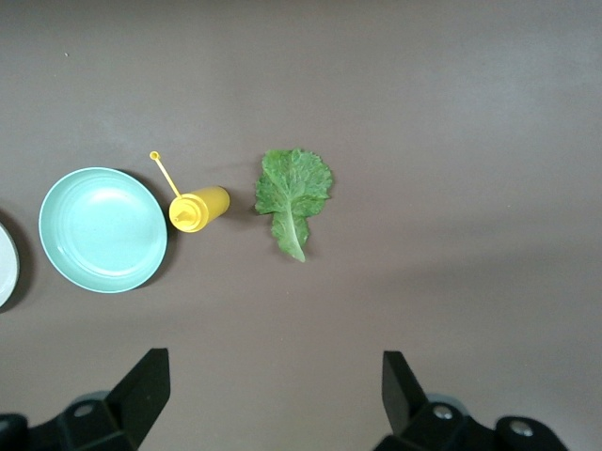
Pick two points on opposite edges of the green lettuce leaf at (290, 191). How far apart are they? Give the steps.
Physical size ≈ 13.9 cm
Edges: (273, 235), (306, 151)
Size in pixels = sqrt((306 - 273)^2 + (235 - 151)^2) = 90 px
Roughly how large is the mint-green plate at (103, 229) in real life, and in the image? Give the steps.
Physical size ≈ 19.7 cm
Edges: (55, 183), (149, 276)
Size in pixels = sqrt((149 - 55)^2 + (276 - 183)^2) = 132 px
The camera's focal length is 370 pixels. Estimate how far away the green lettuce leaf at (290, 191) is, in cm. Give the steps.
Depth = focal length * physical size / size in pixels = 370 * 13.9 / 90 = 57.1 cm
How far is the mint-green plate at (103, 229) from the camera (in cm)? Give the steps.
Depth = focal length * physical size / size in pixels = 370 * 19.7 / 132 = 55.2 cm
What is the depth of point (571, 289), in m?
0.601
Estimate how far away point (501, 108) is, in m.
0.551
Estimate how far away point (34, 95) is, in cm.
54.9
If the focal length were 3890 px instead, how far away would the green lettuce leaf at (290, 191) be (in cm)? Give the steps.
Depth = focal length * physical size / size in pixels = 3890 * 13.9 / 90 = 600.8 cm
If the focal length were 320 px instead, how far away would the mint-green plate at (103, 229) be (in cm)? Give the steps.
Depth = focal length * physical size / size in pixels = 320 * 19.7 / 132 = 47.8 cm
